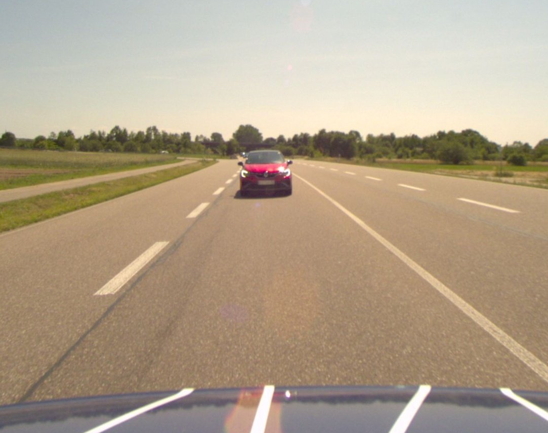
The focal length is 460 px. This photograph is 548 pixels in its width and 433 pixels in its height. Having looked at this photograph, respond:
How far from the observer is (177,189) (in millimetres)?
21064

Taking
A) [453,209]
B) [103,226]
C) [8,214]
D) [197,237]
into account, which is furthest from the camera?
[8,214]

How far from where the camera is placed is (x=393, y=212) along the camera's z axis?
1199cm

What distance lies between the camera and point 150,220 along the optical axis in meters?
11.8

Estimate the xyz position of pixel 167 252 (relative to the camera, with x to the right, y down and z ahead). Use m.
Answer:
(-1.83, 0.59, 8.04)

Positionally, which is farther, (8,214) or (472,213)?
(8,214)

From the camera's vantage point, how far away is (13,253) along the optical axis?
8340 mm

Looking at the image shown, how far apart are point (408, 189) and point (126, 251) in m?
12.5

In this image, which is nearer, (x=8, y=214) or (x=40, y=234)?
(x=40, y=234)

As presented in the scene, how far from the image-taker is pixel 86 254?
318 inches

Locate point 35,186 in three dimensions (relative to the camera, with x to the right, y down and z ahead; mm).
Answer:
(-12122, -1562, 23316)

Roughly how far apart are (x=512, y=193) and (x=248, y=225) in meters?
9.96

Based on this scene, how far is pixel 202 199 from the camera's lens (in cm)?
1646

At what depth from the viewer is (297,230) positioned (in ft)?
31.8

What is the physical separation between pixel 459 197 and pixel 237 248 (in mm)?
9346

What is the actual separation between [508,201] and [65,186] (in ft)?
65.9

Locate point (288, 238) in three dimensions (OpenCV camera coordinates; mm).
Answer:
(276, 387, 8815)

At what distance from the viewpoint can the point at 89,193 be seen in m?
20.2

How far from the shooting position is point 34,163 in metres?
52.2

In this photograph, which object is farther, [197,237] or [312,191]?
[312,191]

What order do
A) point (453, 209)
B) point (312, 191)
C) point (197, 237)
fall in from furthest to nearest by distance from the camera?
point (312, 191) > point (453, 209) > point (197, 237)

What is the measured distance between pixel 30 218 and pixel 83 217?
6.06ft

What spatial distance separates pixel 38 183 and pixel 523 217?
23260 mm
